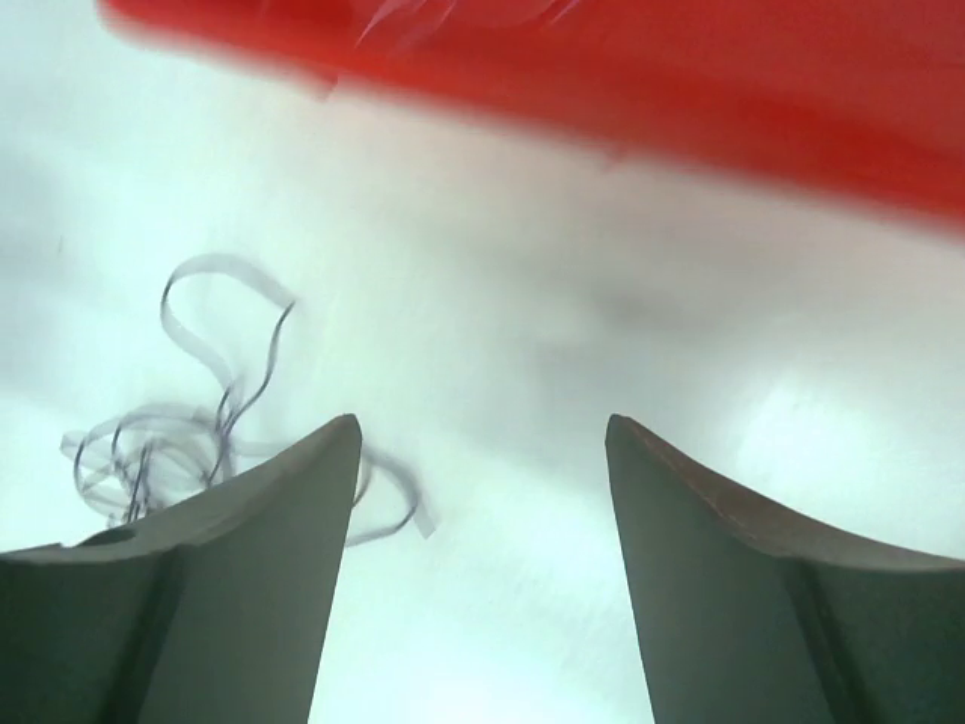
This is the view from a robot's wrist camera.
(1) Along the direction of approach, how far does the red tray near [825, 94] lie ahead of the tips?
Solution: Around 0.149 m.
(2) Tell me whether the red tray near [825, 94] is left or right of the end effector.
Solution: Right.
